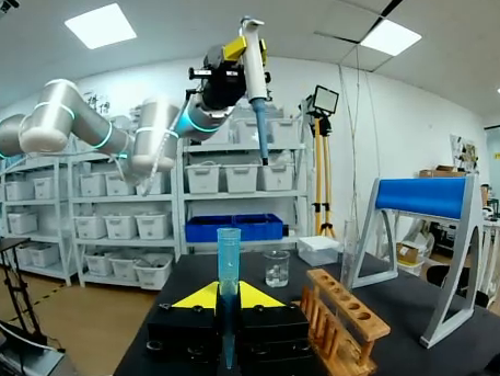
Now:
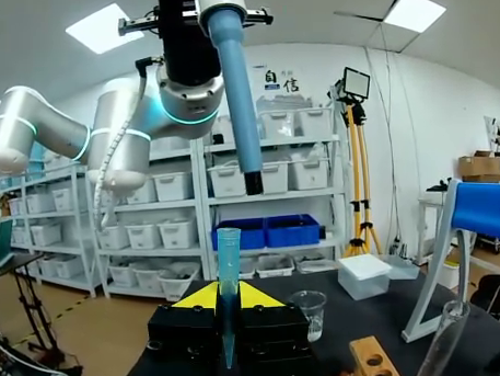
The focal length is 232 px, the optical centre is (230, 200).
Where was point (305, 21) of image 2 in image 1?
[286, 38]
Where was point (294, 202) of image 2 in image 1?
[261, 201]
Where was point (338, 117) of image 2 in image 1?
[306, 128]
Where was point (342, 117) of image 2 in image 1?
[310, 129]
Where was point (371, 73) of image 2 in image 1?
[341, 90]
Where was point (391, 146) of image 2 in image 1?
[354, 156]
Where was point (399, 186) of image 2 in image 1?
[360, 193]
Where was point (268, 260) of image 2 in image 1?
hidden
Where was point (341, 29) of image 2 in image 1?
[319, 47]
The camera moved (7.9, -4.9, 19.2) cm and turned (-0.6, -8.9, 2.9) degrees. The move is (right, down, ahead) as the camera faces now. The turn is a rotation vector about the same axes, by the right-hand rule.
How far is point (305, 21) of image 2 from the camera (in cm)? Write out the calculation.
Match in image 1: (286, 38)
Lens distortion: too large to triangulate
Depth ~ 172.4 cm
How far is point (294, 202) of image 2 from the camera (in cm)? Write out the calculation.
Match in image 1: (261, 201)
Lens distortion: small
With the camera's turn undone = (261, 201) rotated by (0.6, 8.9, -2.9) degrees = (299, 196)
Disparity in y = 196 - 202 = -6 px, too small to triangulate
Depth ~ 228.9 cm
